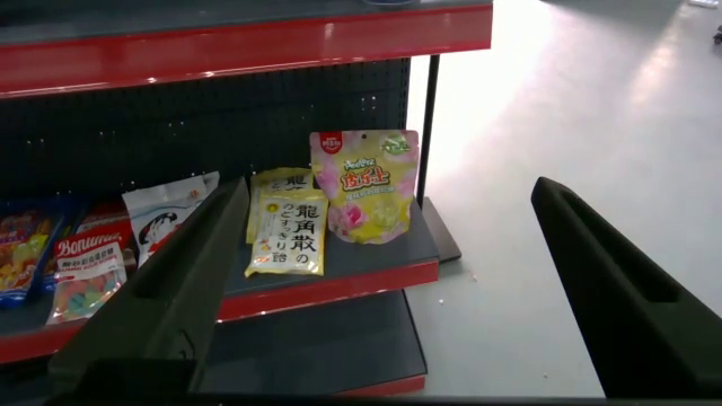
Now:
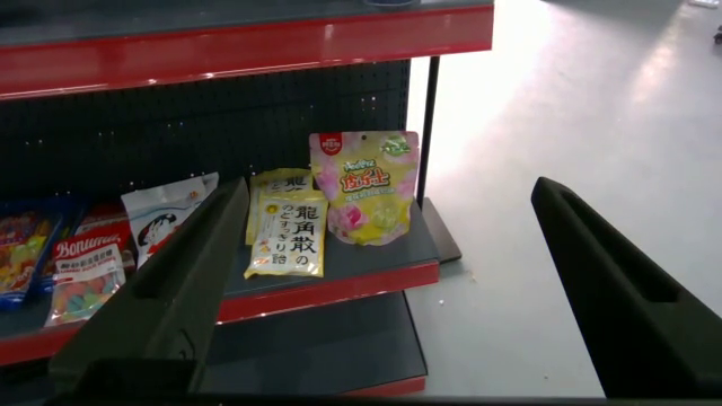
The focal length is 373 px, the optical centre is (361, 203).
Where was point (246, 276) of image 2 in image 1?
[246, 275]
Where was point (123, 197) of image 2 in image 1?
[124, 196]
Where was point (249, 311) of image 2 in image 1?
[250, 310]
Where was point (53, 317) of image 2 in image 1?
[55, 315]
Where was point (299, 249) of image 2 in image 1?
[299, 248]
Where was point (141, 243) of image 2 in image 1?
[142, 241]
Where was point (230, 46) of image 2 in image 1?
[231, 45]
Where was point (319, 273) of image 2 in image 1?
[320, 271]
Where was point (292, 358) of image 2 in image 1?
[292, 356]
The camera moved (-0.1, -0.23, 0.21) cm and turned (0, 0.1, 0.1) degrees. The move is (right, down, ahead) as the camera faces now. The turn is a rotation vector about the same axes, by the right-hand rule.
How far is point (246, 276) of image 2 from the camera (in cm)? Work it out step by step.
Match in image 1: (246, 275)
Lens distortion: small
With the camera's turn undone = (246, 275) rotated by (0, -0.1, -0.1) degrees = (245, 275)
Parallax in x = 245 − 246 = -1 px, too small to triangulate
Depth ≈ 63.0 cm
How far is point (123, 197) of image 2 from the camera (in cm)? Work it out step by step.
Match in image 1: (124, 196)
Lens distortion: small
With the camera's turn undone = (124, 196) rotated by (0, -0.1, -0.1) degrees = (123, 196)
Parallax in y = 196 − 197 = -1 px, too small to triangulate
Depth ≈ 68.2 cm
